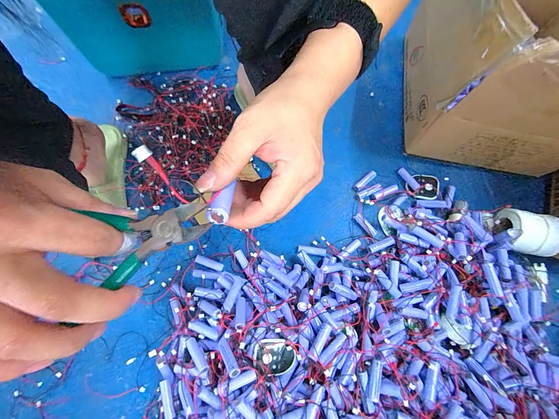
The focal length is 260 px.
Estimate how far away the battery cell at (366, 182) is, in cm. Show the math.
Edges: (354, 190), (375, 171)
Real size ≈ 5.4 cm
Apparent size = √((375 - 354)² + (190 - 171)²) = 28 px
Depth = focal length × real size / apparent size = 260 × 5.4 / 28 = 50.1 cm
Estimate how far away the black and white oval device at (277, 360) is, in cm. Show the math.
Edges: (253, 357), (296, 357)
Real size ≈ 5.8 cm
Apparent size = 296 - 253 = 43 px
Depth = focal length × real size / apparent size = 260 × 5.8 / 43 = 35.1 cm
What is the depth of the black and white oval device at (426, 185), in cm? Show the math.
Edges: (404, 187), (439, 187)
Real size ≈ 6.9 cm
Apparent size = 439 - 404 = 35 px
Depth = focal length × real size / apparent size = 260 × 6.9 / 35 = 51.3 cm
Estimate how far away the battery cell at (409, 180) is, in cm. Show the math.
Edges: (399, 168), (418, 190)
Real size ≈ 5.6 cm
Apparent size = √((418 - 399)² + (190 - 168)²) = 29 px
Depth = focal length × real size / apparent size = 260 × 5.6 / 29 = 50.2 cm
